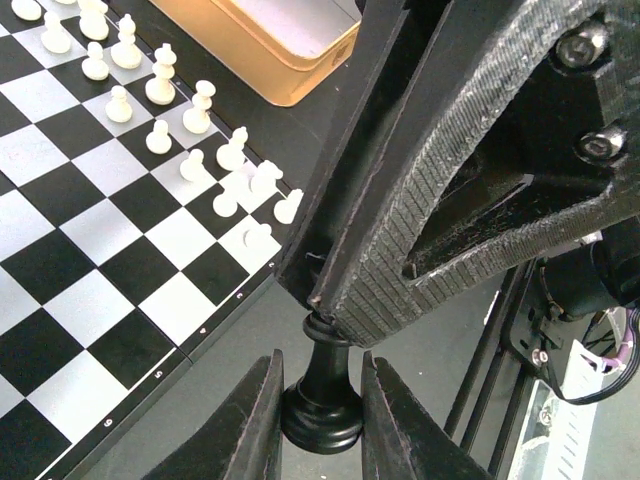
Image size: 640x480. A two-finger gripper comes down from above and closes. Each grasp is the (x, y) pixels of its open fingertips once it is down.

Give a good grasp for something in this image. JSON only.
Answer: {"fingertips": [[188, 201], [197, 137]]}

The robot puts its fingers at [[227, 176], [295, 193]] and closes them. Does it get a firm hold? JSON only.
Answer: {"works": false, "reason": "blocked"}

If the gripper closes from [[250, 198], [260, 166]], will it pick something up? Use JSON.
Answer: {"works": true}

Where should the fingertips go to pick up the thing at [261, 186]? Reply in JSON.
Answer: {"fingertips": [[252, 168], [267, 200]]}

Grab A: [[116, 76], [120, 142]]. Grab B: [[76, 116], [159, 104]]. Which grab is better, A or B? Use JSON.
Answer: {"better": "A", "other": "blocked"}

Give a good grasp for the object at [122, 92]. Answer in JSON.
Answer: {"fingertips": [[108, 80], [132, 136]]}

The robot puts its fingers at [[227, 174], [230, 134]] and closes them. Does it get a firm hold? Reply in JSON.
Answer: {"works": true}

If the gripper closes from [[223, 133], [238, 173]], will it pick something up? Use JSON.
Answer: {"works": true}

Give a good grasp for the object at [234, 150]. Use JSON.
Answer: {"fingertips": [[207, 147], [253, 161]]}

